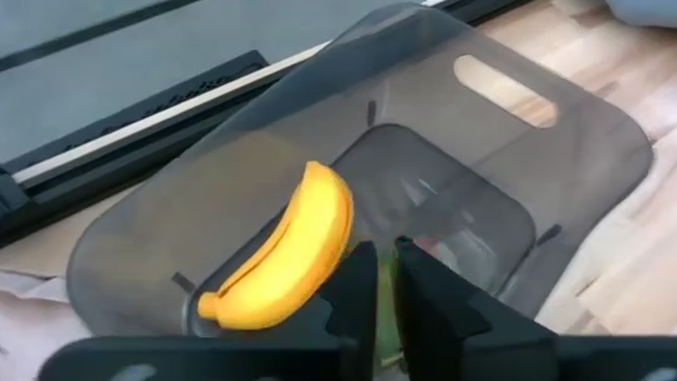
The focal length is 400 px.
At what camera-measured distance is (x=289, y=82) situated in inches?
10.04

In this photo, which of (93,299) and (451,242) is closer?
(93,299)

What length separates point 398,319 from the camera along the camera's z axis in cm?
9.4

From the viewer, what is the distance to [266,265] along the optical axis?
0.611ft

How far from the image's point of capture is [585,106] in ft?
0.575

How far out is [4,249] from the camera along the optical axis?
0.212 m

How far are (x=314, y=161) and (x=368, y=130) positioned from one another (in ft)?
0.178

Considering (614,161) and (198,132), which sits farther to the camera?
(198,132)

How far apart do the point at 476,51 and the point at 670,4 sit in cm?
21.2

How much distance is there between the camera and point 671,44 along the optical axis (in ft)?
1.010

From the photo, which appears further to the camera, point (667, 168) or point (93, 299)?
point (667, 168)

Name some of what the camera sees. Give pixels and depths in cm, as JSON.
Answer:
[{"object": "smooth curved yellow banana", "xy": [281, 248], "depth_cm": 18.9}]

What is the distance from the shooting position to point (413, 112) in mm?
256

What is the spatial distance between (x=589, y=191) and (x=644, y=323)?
0.287 ft

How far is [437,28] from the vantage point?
0.198 metres

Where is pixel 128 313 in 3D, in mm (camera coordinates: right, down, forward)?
(-101, 59, 196)

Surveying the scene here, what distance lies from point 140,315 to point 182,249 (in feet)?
0.123

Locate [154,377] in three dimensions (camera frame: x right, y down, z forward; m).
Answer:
(-0.017, 0.017, 0.036)
